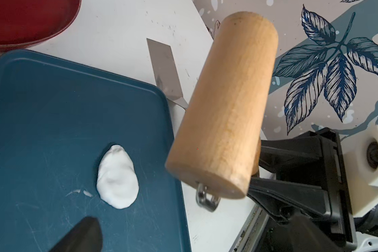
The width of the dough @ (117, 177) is 5 centimetres.
